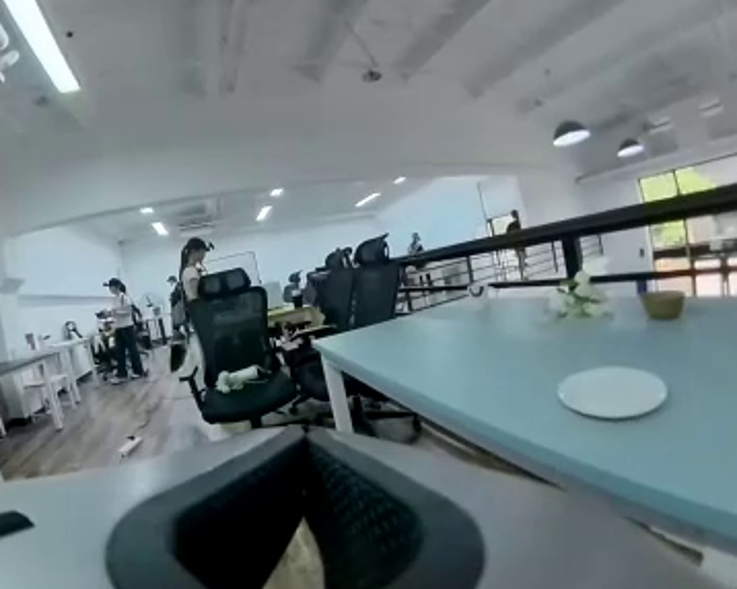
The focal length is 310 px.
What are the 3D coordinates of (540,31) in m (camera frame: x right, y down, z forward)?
(2.539, -3.497, 3.346)

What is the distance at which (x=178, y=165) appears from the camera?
279.9cm

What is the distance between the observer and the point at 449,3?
278.9 cm

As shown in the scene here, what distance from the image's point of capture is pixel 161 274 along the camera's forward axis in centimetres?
442.9

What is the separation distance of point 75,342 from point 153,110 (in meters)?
3.342

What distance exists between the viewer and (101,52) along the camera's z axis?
1671mm

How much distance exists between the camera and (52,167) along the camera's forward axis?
6.860 ft

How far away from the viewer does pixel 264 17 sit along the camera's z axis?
7.464 feet

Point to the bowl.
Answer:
(663, 305)

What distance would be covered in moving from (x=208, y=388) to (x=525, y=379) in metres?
1.692

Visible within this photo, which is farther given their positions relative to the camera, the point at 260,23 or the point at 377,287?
the point at 260,23

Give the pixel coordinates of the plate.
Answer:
(614,394)

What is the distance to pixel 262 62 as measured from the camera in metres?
2.906

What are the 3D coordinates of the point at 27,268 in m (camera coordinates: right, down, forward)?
(-4.012, -0.270, 2.362)

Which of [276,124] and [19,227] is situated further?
[276,124]

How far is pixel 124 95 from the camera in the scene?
7.653 ft

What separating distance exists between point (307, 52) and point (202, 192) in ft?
6.855

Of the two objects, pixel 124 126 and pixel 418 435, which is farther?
pixel 124 126

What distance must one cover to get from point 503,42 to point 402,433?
4.927 meters
